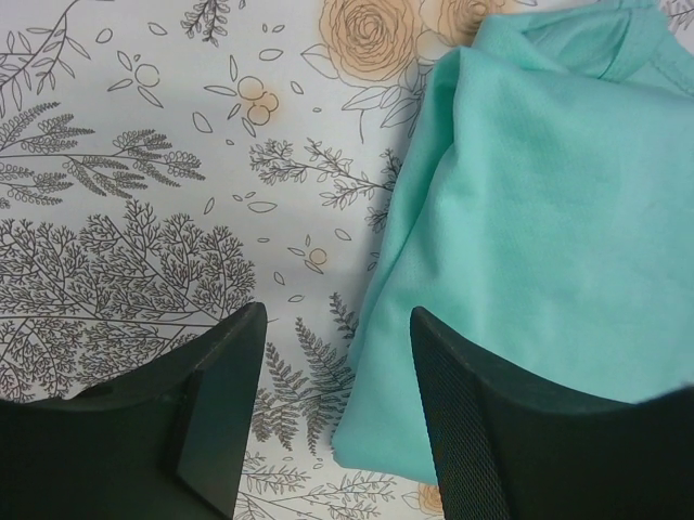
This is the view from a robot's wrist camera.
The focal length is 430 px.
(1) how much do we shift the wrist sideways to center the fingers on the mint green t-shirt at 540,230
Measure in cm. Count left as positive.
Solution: -8.1
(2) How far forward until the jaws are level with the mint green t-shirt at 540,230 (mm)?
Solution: 36
